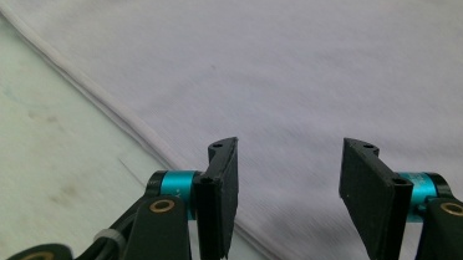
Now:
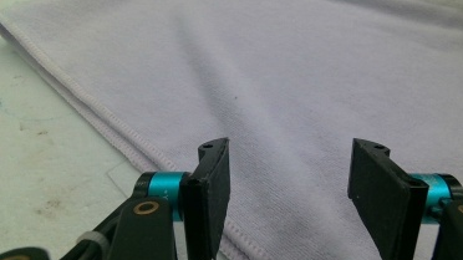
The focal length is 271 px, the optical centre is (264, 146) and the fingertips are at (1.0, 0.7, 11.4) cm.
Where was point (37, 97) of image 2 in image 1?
[44, 83]
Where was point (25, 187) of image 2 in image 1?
[39, 175]
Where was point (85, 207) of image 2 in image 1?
[99, 193]
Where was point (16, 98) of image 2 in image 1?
[23, 85]
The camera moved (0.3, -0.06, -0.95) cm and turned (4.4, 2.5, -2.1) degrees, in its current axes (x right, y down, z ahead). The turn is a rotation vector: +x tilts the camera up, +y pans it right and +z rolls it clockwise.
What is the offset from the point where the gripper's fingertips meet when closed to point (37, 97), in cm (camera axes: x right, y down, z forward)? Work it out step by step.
Same point in image 1: (44, 83)
Lens distortion: small
With the camera's turn undone = (44, 83) rotated by (-4.4, -2.5, 2.1) degrees = (30, 94)
Parallax in x = 30 - 37 = -7 px, too small to triangulate
Depth by eye ~ 18.2 cm
Right of the camera ~ -15.4 cm
Down from the camera ~ -3.4 cm
Offset = (right, down, depth) - fingertips = (-15.4, -3.4, 18.2) - (1.0, 0.7, 11.4) = (-16.4, -4.1, 6.8) cm
Between the fingers? no
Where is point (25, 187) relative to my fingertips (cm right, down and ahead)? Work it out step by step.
Same point in image 1: (39, 175)
Lens distortion: small
With the camera's turn undone = (39, 175) rotated by (-4.4, -2.5, 2.1) degrees = (14, 189)
Parallax in x = 14 - 25 = -11 px
Pixels from centre = 14 - 264 = -250 px
Depth = (focal length * move right - pixels from centre * move ahead) / parallax = (271 * 0.3 - (-250) * (-0.95)) / (-11) = (81.3 - 237.5) / (-11) = -156.2 / (-11) = 14.2 cm
Right of the camera = (x - centre x) * depth / focal length = (25 - 264) * 14.2 / 271 = -12.5 cm
Down from the camera = (y - centre y) * depth / focal length = (187 - 146) * 14.2 / 271 = 2.1 cm
Offset = (right, down, depth) - fingertips = (-12.5, 2.1, 14.2) - (1.0, 0.7, 11.4) = (-13.5, 1.4, 2.8) cm
Between the fingers? no
